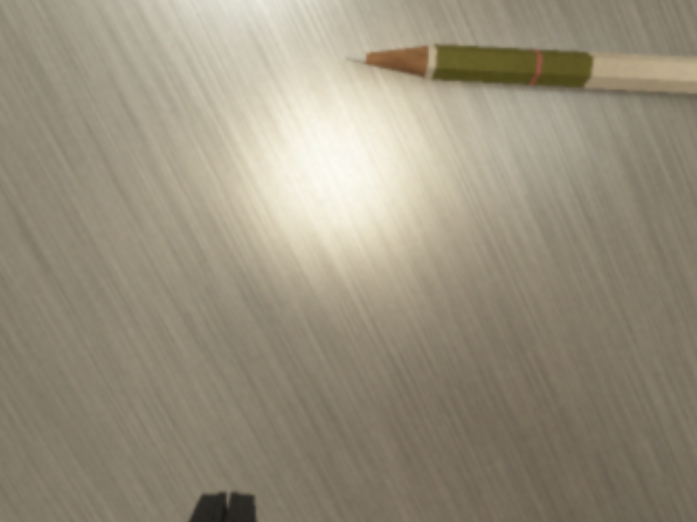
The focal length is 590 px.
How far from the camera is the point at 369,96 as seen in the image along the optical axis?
18.1cm

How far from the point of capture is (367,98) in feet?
0.594

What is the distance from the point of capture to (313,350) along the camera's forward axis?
189 mm

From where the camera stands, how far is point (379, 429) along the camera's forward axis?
0.194 m

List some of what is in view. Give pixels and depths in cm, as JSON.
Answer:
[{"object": "pencil", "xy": [581, 69], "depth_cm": 17.7}]

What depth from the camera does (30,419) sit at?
7.16 inches

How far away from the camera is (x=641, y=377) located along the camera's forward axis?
201mm

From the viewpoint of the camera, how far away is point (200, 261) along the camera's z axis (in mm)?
182

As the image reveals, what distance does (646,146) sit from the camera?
192 millimetres
